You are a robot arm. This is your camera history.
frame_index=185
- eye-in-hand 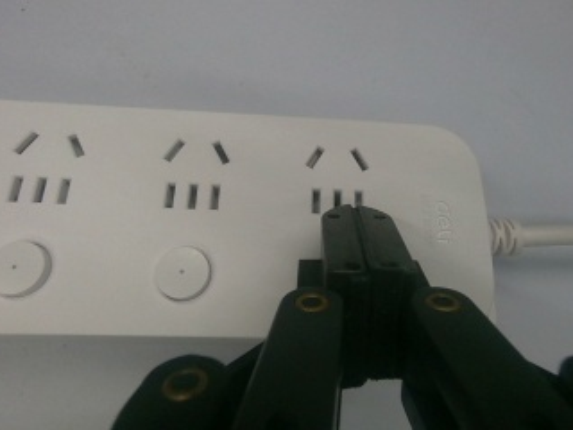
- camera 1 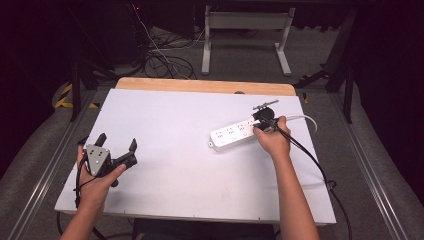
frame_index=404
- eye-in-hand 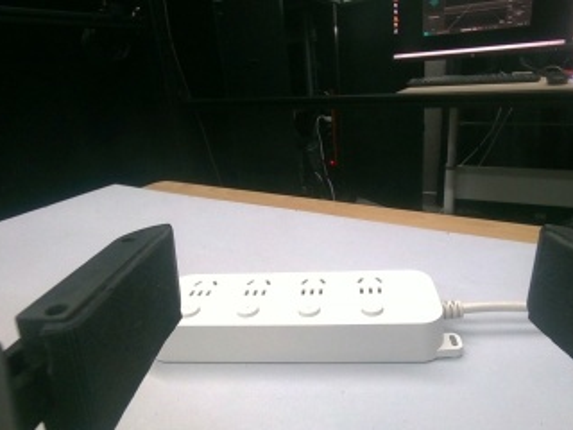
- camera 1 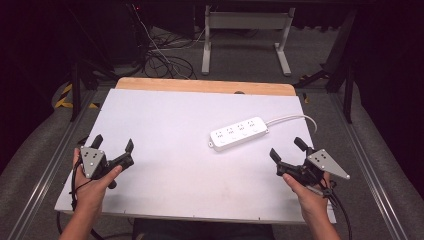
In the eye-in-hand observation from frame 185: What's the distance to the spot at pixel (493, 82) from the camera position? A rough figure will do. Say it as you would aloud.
one hundred sixty-nine millimetres
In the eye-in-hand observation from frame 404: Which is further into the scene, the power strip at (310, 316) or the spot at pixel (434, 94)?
the spot at pixel (434, 94)
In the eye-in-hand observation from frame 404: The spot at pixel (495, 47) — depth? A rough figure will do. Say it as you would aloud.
one thousand four hundred six millimetres
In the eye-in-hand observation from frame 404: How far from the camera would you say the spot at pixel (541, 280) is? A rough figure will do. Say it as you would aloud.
eighty-six millimetres
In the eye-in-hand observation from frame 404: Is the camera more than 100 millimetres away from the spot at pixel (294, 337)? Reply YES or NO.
YES
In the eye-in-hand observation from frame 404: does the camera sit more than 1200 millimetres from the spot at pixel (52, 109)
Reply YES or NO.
NO
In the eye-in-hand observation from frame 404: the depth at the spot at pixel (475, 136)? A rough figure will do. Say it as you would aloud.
one thousand eight hundred seventy-two millimetres
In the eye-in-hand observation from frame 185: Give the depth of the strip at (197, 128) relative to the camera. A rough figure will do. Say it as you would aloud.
one hundred twenty-one millimetres
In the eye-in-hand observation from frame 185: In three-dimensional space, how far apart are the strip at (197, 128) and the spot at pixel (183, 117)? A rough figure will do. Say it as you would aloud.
six millimetres
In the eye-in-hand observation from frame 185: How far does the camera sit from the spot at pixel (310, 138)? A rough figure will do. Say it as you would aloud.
one hundred twenty-one millimetres
